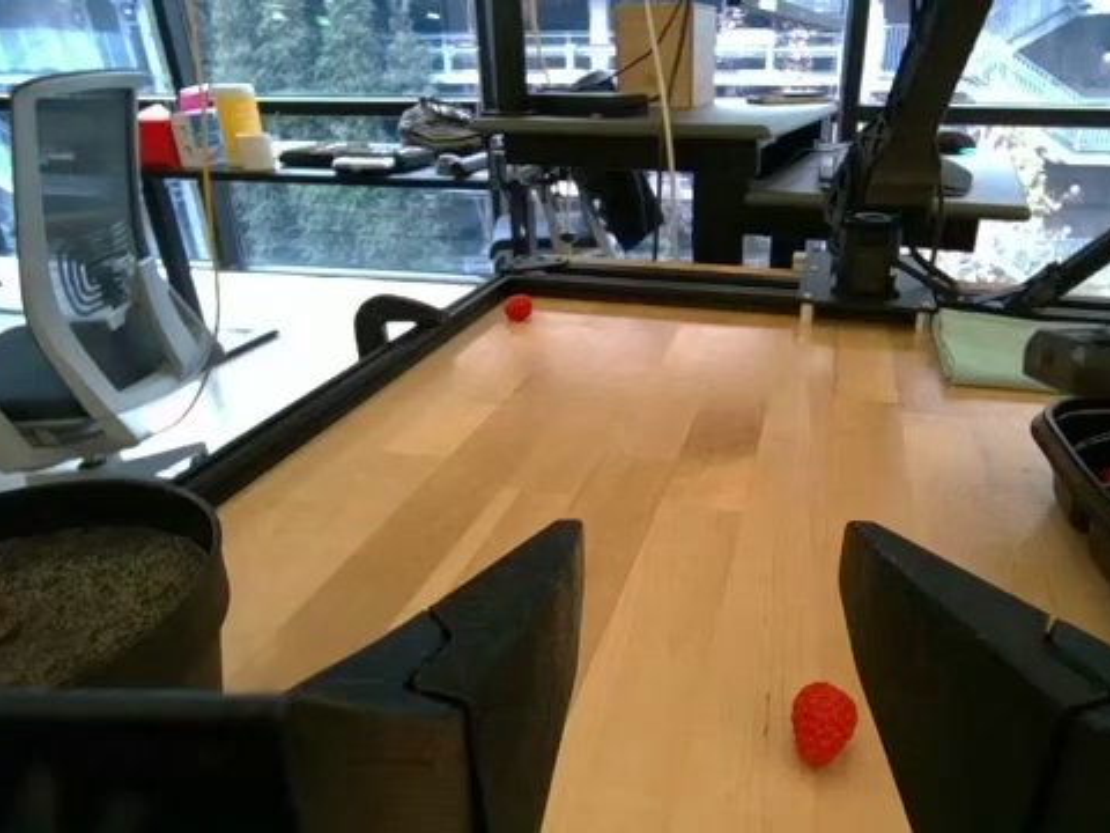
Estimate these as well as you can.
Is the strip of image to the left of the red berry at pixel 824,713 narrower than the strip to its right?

no

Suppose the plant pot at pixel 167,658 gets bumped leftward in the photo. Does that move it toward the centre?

no

